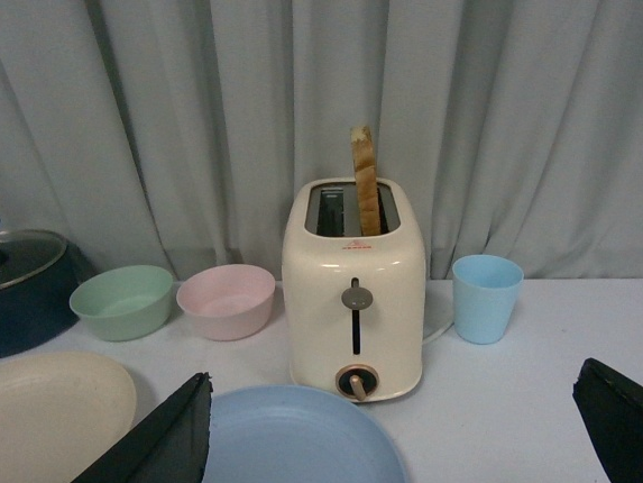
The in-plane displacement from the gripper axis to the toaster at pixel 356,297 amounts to 0.2 inches to the right and 4.8 inches down.
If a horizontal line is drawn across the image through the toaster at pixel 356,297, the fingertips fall below it.
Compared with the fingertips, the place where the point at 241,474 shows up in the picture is lower.
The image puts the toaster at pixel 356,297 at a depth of 13.9 inches.
